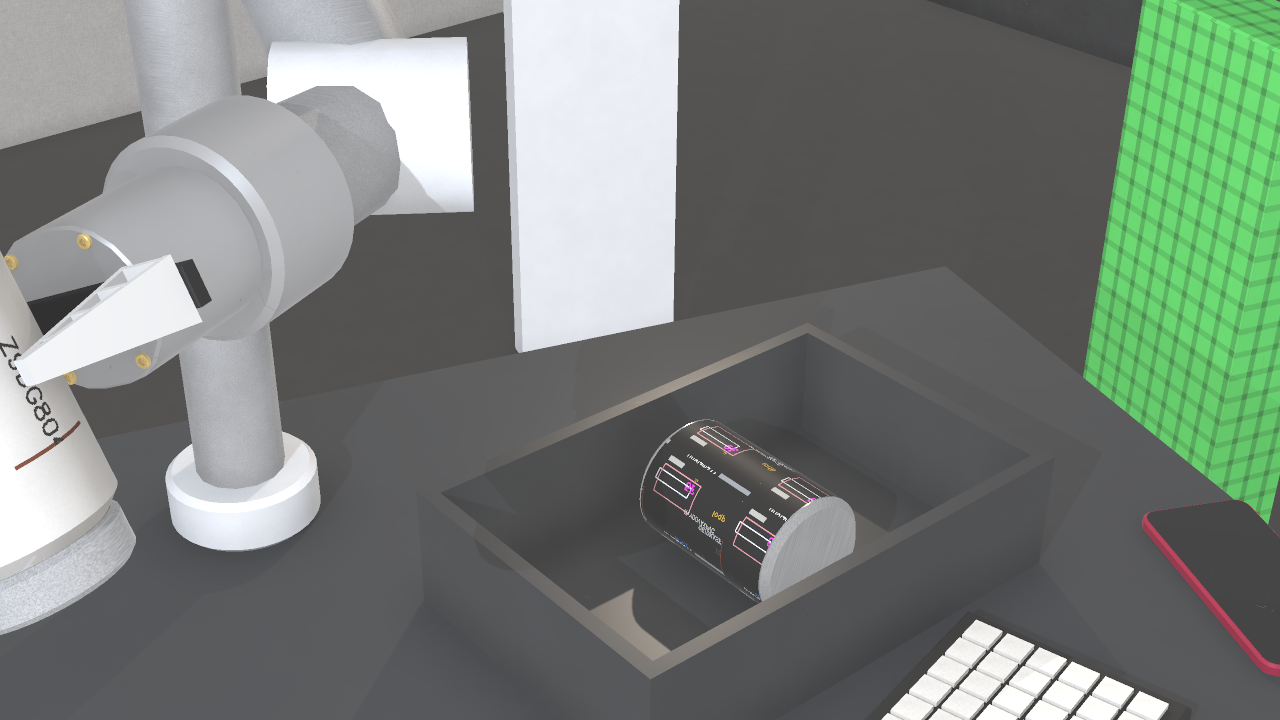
1. please estimate depth for point 1181,538
1.04 m.
2. Say whether point 577,326 sits closer to the lens than point 672,551 does. Write 1 for yes and 0 for no.
0
3. I'd like the distance from the camera to point 582,701.
0.89 m.
